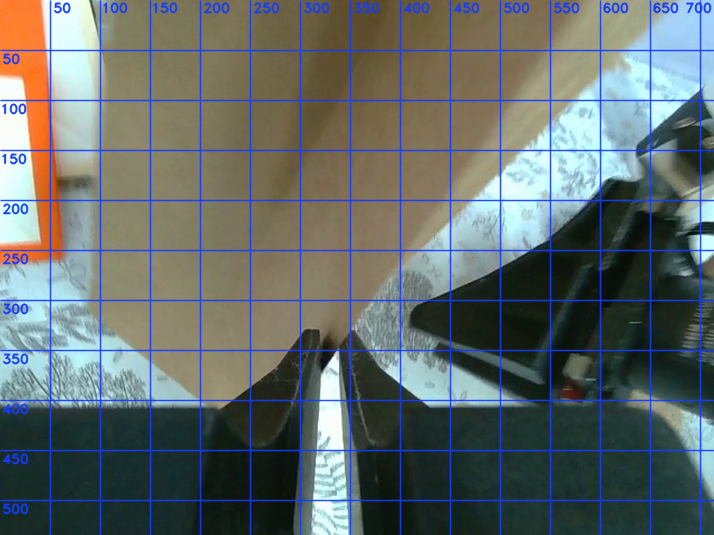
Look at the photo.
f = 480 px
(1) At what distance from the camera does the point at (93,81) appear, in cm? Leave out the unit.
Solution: 27.7
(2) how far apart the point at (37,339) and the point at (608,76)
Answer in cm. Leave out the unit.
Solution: 67.4
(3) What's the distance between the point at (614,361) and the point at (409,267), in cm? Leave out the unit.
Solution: 16.9
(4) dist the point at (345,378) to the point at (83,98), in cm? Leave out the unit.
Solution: 26.0
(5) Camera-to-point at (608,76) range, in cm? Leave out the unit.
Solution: 61.7
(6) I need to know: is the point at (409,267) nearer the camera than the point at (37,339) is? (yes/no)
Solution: No.
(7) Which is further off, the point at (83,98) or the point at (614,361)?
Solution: point at (83,98)
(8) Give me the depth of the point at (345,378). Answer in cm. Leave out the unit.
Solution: 10.6
